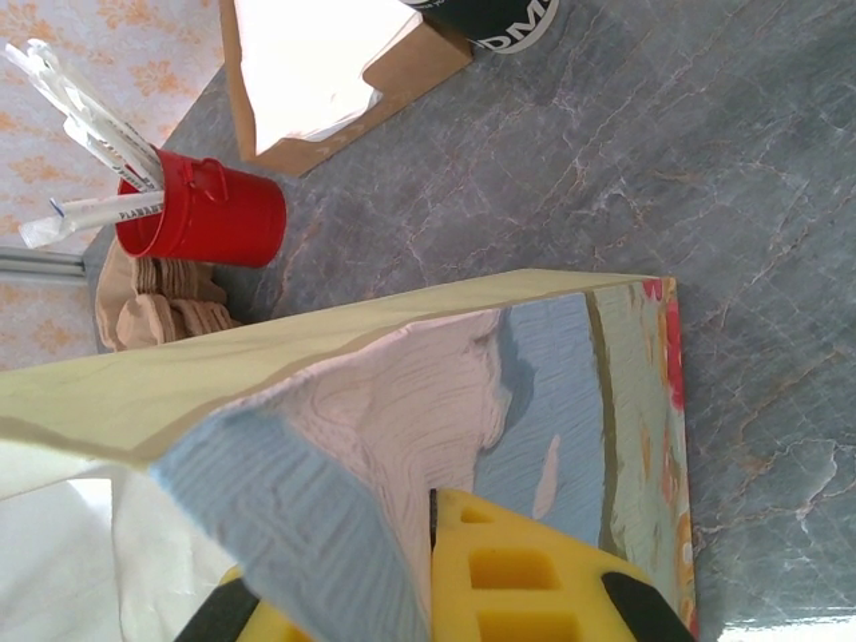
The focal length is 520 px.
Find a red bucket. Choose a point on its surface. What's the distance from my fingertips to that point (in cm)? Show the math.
Where the fingertips would meet: at (435, 513), depth ≈ 9.3 cm
Red bucket: at (224, 214), depth ≈ 44.9 cm
Forward = object depth - fingertip depth = 44.9 - 9.3 = 35.6 cm
Right of the fingertips ≈ -18.1 cm
Down from the fingertips ≈ -12.3 cm
Straight-line distance = √(forward² + right² + down²) = √(35.6² + (-18.1)² + (-12.3)²) = 41.8 cm
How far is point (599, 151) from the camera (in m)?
0.313
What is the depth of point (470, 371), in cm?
10.5
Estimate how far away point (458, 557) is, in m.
0.067
